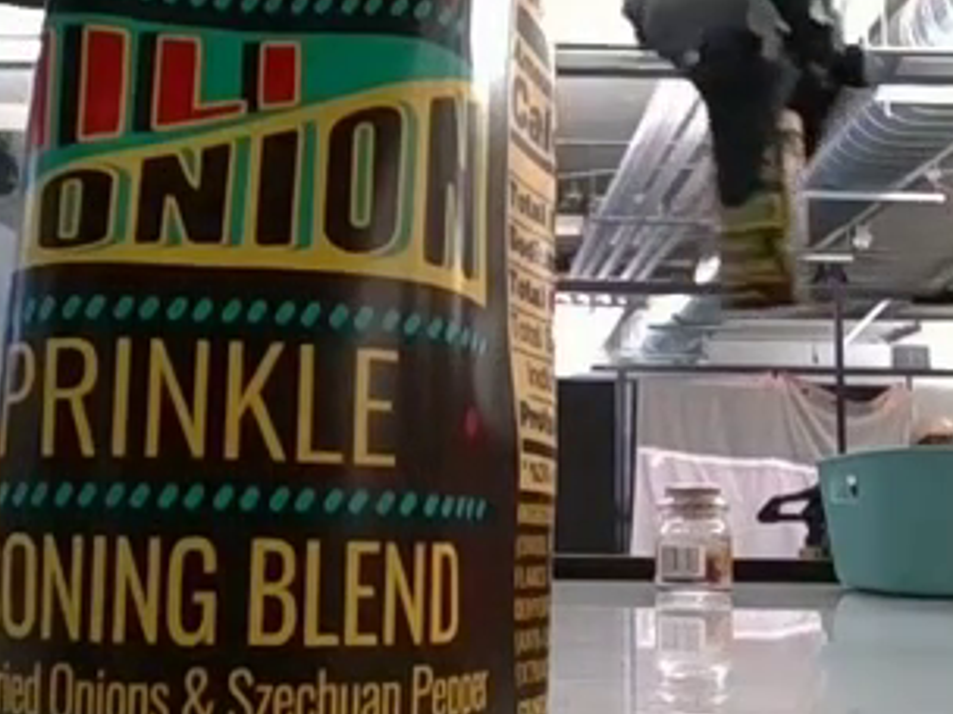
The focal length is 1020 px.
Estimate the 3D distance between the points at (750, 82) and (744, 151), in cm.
3.4
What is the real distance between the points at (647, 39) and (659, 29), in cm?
0.8
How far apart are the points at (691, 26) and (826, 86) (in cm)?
13.7
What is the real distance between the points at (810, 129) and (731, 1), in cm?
12.6
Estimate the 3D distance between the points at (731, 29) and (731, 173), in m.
0.091
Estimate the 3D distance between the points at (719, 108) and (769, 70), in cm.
4.1
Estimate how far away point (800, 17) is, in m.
0.515
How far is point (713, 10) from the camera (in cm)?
47.3
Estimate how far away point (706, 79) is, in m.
0.530
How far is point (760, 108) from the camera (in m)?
0.518
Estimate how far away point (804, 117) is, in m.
0.569
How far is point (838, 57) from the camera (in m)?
0.587
